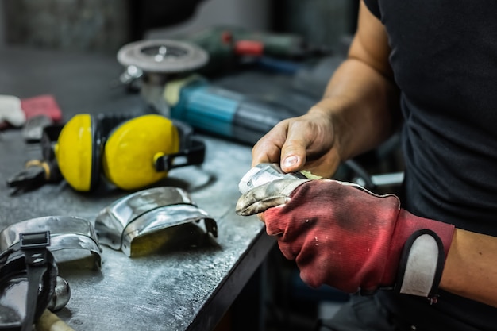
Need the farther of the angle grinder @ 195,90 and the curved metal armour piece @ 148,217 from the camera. It would be the angle grinder.
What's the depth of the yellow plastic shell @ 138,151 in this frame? Depth: 113.2 centimetres.
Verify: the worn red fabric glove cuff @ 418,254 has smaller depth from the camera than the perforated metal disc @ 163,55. Yep
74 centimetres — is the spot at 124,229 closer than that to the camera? Nope
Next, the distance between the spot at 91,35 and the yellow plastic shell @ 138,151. The distance is about 72.4 centimetres.
